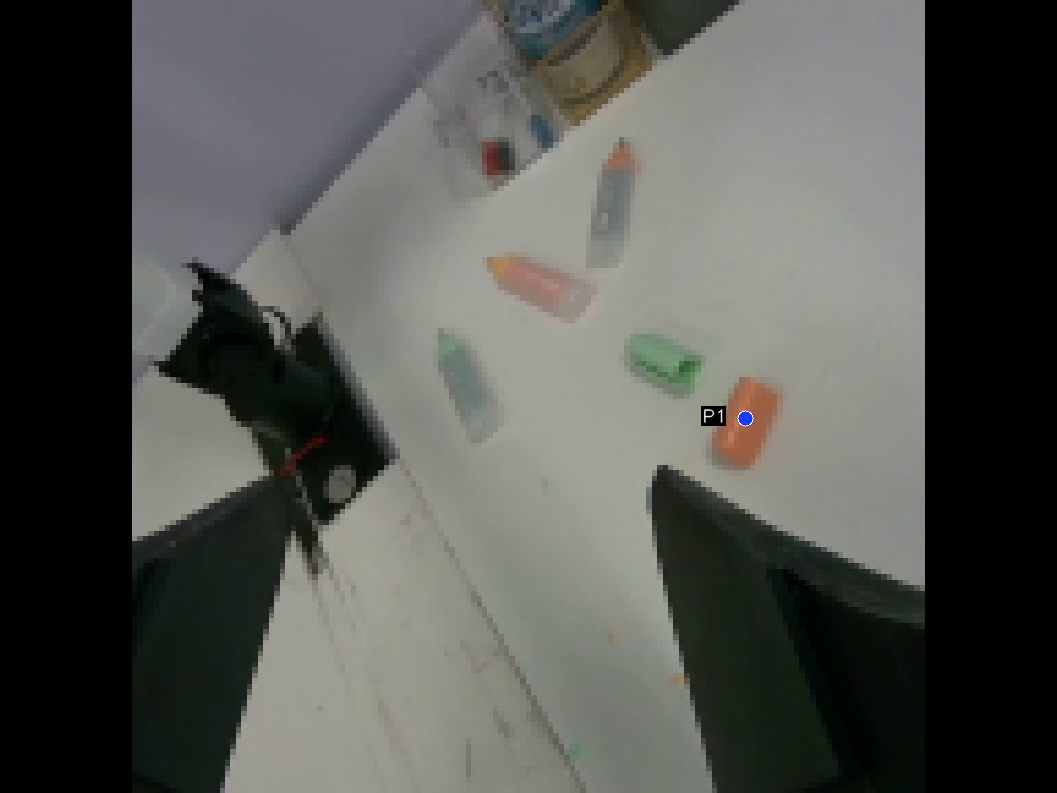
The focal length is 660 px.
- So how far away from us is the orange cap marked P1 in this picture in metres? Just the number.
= 0.32
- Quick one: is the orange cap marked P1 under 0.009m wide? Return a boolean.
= False
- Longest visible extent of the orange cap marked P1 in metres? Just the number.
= 0.04
